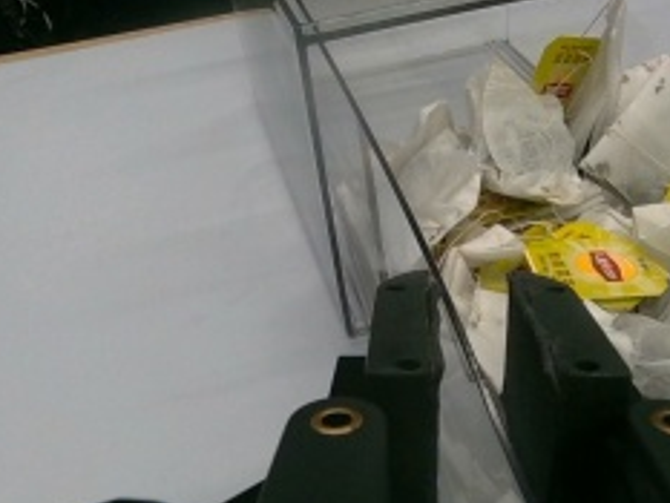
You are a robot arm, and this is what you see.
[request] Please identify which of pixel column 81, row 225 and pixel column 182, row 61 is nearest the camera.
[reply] pixel column 81, row 225
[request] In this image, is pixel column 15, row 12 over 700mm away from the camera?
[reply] yep
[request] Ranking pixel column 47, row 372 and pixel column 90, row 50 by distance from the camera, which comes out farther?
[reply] pixel column 90, row 50
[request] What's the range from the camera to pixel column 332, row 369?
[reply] 216mm
